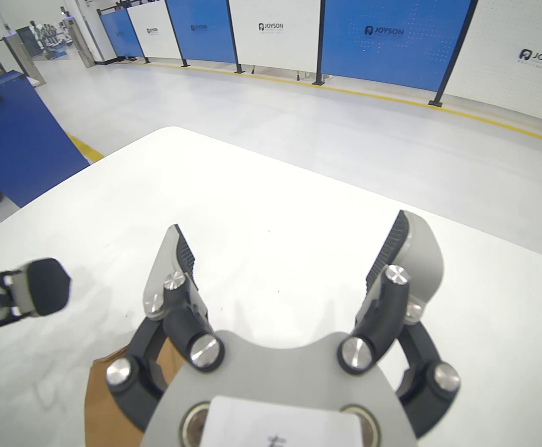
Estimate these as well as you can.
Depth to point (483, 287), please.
~27 cm.
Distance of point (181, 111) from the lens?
~240 cm.
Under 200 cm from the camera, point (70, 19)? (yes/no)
No.
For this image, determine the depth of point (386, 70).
~216 cm.
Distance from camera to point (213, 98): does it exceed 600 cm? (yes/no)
No.
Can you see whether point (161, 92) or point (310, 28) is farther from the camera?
Point (161, 92).
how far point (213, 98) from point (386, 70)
~215 cm.
